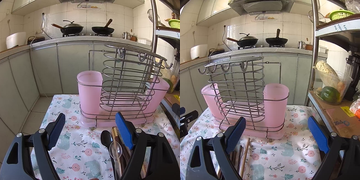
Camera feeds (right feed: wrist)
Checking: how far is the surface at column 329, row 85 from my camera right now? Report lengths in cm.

37.6

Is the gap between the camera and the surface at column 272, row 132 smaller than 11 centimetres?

No.

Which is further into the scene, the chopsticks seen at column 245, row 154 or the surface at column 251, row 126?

surface at column 251, row 126

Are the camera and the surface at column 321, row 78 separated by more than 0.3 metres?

Yes.

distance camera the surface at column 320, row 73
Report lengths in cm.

40.4

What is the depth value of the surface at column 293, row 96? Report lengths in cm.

108.3

